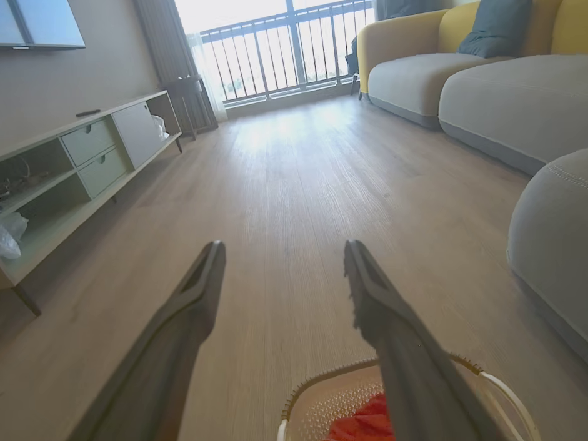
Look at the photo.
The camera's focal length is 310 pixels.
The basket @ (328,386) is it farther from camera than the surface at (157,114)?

No.

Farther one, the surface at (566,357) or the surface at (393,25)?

The surface at (393,25).

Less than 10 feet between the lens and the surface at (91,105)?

Yes.

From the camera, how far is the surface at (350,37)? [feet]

10.8 feet.

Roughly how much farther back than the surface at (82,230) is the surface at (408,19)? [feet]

2.5 feet.

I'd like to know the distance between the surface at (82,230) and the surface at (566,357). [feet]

6.2 feet.

